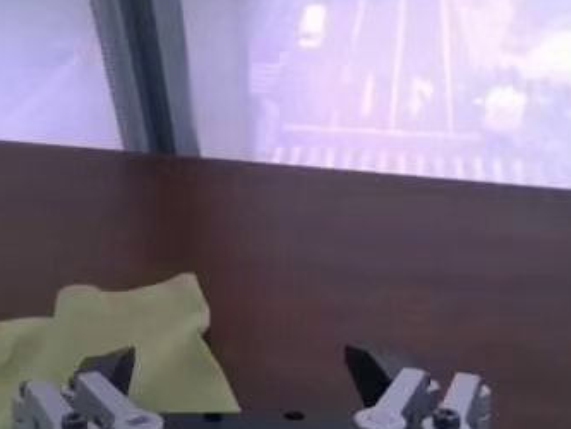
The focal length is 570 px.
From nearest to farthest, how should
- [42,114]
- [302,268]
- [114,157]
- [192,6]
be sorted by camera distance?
[302,268] < [114,157] < [192,6] < [42,114]

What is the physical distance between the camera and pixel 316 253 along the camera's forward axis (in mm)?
406

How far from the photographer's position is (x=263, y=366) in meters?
0.33

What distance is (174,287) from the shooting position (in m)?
0.38

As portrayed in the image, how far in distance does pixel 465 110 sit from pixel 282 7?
0.22 metres

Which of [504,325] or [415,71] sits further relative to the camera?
[415,71]

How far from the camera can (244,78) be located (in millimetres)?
649

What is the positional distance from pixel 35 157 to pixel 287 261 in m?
0.28

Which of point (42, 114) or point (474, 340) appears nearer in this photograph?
point (474, 340)

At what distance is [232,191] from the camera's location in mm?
465

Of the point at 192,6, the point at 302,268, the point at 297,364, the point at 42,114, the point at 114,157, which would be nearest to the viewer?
the point at 297,364

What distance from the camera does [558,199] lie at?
0.45m

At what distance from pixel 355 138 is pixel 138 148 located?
26.5 cm

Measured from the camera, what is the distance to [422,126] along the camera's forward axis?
0.65m

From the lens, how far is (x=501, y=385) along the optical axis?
322mm

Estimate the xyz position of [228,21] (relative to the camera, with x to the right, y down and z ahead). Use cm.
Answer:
(-6.3, -20.9, 61.4)

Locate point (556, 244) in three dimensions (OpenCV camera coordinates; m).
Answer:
(0.182, 0.021, 0.407)

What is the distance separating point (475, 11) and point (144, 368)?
460 millimetres

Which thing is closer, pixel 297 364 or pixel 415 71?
pixel 297 364

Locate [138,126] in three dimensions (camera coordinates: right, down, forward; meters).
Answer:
(-0.182, -0.108, 0.682)

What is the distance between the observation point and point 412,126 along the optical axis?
653 millimetres

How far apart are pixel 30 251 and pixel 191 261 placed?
0.13 metres

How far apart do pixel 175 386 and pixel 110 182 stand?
0.744ft
